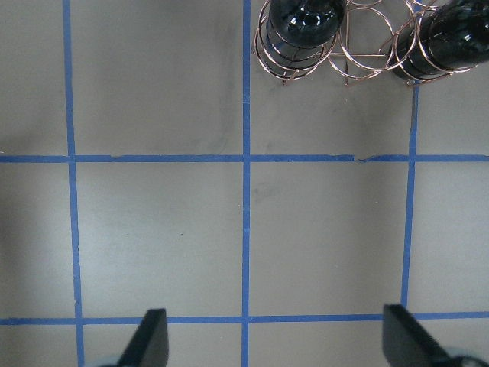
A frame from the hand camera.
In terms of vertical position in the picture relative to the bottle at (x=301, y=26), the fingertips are further down.
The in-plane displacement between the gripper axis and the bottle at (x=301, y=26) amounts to 0.038m to the right and 0.187m up.
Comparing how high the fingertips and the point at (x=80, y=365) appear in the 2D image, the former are higher.
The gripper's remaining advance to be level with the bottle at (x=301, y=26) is 0.182m.
